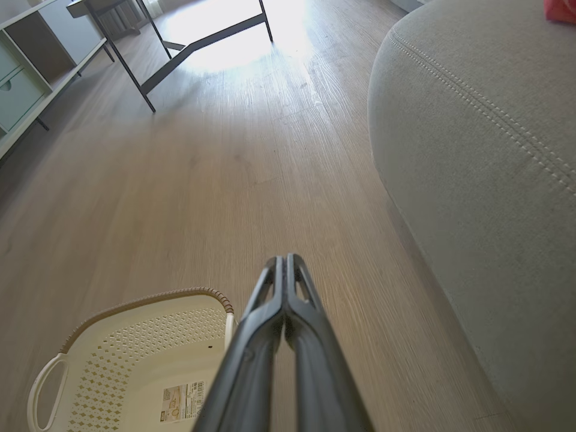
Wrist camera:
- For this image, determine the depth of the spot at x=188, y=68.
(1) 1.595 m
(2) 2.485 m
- (1)
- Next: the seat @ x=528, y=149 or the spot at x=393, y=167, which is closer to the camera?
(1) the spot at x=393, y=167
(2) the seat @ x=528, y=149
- (2)
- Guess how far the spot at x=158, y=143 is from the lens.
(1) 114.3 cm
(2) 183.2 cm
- (1)
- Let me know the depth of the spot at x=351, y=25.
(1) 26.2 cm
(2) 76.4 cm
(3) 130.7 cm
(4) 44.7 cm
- (3)
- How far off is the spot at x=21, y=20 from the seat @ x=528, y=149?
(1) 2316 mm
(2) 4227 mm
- (1)
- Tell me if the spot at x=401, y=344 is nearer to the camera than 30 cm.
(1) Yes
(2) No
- (2)
